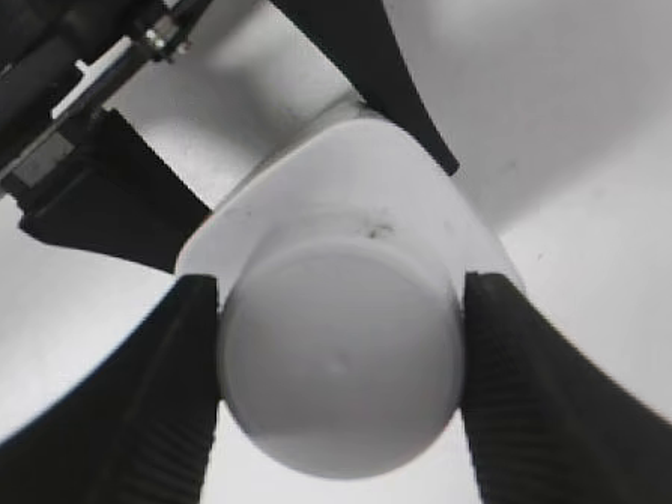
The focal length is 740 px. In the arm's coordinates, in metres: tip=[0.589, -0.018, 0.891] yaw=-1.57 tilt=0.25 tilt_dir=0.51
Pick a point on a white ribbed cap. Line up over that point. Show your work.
White ribbed cap: pixel (337, 358)
Going straight down, the gripper lands at: (343, 330)
Error right in the image ≈ 0.001 m
Error up in the image ≈ 0.002 m
Image right, in the arm's axes = (cos(yaw), sin(yaw)) = (cos(-1.57), sin(-1.57)) = (0.001, -1.000)
Image up, in the arm's axes = (-sin(yaw), cos(yaw)) = (1.000, 0.001)
Move = error right · image right + error up · image up = 0.001 · (0.001, -1.000) + 0.002 · (1.000, 0.001) = (0.002, -0.001) m
New position = tip + move = (0.589, -0.018) + (0.002, -0.001) = (0.591, -0.019) m
Distance to move = √(0.002² + (-0.001)²) = 0.002 m
Lined up before moving (within 0.02 m)? 0.002 < 0.02, so yes
